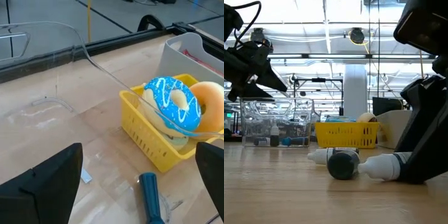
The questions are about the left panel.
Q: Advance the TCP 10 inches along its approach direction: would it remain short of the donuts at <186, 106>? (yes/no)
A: no
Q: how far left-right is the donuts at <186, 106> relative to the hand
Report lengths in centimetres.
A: right 7.3 centimetres
